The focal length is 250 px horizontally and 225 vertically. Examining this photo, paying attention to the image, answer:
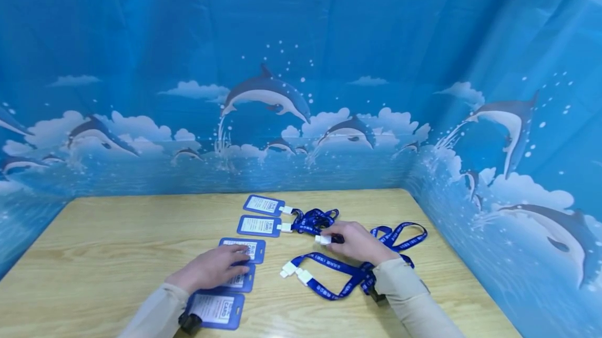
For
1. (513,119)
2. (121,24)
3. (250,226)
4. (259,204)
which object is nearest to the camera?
(121,24)

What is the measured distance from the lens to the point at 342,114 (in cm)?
58.5

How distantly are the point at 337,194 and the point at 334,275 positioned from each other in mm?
292

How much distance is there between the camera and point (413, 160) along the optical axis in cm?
75.3

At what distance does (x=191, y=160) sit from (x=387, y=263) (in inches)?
20.01

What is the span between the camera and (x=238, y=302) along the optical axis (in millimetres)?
495

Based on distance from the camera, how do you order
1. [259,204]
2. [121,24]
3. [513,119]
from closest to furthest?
[121,24] < [513,119] < [259,204]

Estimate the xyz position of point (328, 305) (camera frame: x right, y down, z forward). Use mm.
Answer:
(53, 302, 509)

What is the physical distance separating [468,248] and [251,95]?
0.631 m

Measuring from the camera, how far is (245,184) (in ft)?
2.367

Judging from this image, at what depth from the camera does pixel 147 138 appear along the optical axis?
1.800 ft

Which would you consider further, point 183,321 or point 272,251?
point 272,251

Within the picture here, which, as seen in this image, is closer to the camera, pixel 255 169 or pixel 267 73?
pixel 267 73

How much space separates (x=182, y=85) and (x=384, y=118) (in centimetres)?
45.8

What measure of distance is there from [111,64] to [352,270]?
26.56 inches

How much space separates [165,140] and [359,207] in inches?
21.83

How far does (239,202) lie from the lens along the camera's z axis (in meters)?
0.723

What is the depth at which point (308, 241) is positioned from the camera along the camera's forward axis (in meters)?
0.634

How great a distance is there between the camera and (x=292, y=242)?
629mm

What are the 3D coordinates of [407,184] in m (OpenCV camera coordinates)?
(0.348, 0.054, 0.832)

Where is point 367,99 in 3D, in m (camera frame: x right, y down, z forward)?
(0.151, -0.174, 0.568)

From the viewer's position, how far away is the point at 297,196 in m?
0.776

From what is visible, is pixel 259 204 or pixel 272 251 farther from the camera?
pixel 259 204
